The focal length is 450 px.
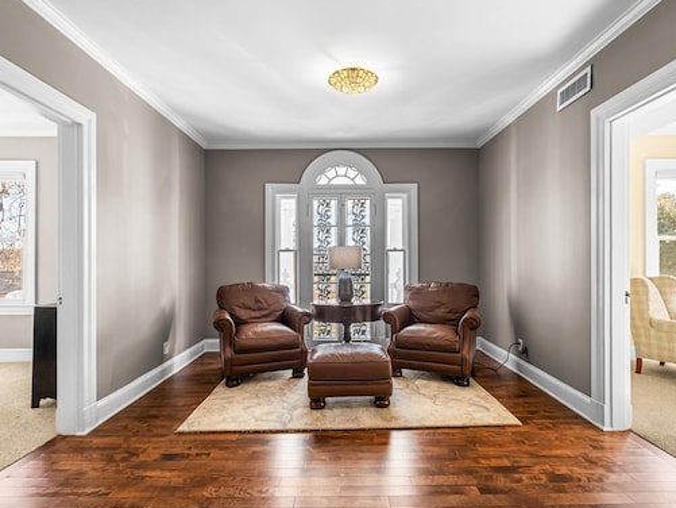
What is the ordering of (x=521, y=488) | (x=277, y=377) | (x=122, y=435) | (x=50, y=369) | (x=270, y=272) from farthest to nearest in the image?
(x=270, y=272) → (x=277, y=377) → (x=50, y=369) → (x=122, y=435) → (x=521, y=488)

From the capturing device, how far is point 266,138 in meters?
5.73

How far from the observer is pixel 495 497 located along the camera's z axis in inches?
86.9

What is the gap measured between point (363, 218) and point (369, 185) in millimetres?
432

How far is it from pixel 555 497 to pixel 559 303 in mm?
1919

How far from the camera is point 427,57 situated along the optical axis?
3.47 meters

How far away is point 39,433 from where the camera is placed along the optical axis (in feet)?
10.3

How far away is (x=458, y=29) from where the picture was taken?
3.03 metres

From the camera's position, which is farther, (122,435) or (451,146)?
(451,146)

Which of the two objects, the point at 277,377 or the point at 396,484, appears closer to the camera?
the point at 396,484

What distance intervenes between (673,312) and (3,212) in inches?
299

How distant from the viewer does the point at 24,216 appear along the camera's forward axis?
542 cm

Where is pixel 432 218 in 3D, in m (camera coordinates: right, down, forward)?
(1.25, -0.47, 5.99)

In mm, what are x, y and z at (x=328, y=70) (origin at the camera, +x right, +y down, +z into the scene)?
(-75, -1482, 3705)

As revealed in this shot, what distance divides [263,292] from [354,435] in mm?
2246

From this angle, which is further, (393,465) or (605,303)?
(605,303)

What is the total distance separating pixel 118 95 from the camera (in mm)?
3659

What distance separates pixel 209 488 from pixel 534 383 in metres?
3.09

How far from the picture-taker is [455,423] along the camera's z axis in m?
3.20

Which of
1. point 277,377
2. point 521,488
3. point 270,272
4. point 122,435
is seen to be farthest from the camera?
point 270,272

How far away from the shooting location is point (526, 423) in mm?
3206

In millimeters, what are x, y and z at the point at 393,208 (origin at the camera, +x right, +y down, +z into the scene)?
(742, -603, 6052)

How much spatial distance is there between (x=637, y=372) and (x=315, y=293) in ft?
12.3
